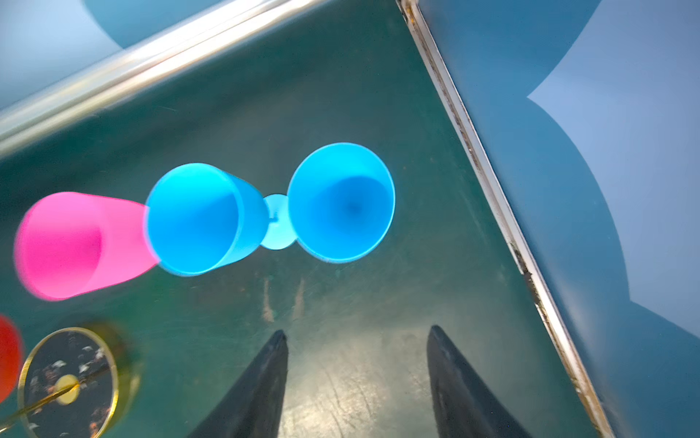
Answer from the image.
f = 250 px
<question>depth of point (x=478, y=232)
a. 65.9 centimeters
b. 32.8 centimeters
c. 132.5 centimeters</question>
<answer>b.</answer>
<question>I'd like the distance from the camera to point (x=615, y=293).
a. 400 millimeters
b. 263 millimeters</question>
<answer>b.</answer>
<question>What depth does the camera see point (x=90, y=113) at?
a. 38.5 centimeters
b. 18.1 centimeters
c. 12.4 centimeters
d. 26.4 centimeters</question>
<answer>a.</answer>
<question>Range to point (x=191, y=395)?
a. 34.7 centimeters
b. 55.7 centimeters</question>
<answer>a.</answer>
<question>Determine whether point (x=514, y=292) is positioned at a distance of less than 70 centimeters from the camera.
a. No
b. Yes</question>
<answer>b.</answer>
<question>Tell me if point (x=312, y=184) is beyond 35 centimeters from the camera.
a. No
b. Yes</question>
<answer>a.</answer>
